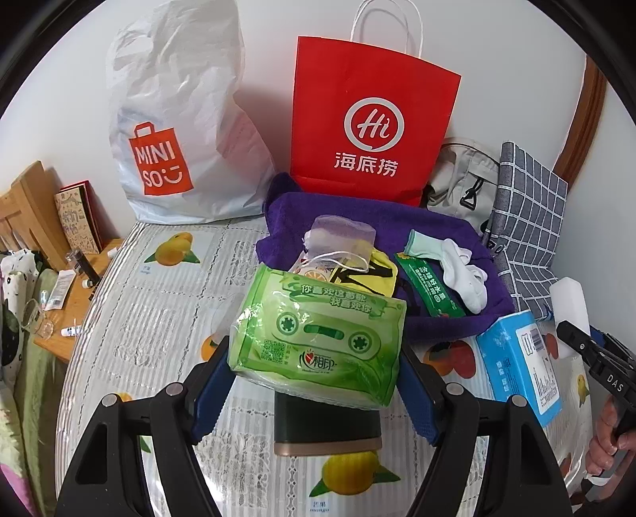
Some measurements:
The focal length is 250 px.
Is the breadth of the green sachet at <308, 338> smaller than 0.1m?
yes

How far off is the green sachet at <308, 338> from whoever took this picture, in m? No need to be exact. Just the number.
0.10

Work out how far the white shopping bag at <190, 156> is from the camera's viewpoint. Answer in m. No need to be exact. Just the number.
0.23

